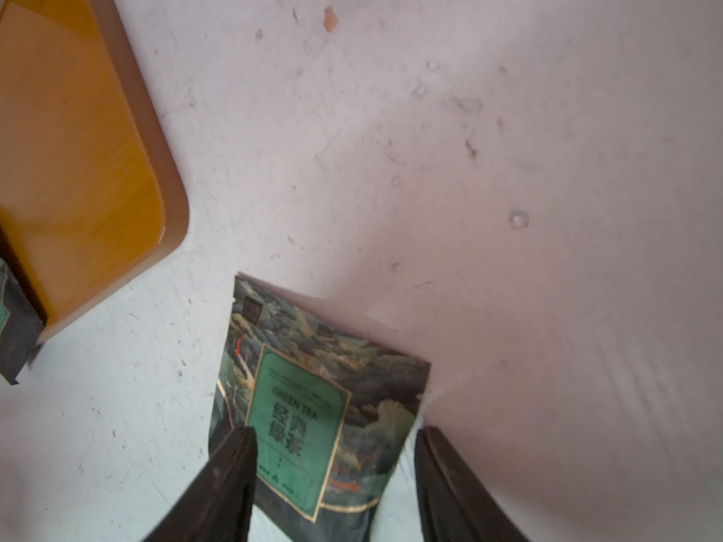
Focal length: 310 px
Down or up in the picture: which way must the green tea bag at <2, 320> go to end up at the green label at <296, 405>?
down
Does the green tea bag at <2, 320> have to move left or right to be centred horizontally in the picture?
right
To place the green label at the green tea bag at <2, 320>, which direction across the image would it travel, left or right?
left
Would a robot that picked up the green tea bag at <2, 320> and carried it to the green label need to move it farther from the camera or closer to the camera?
closer
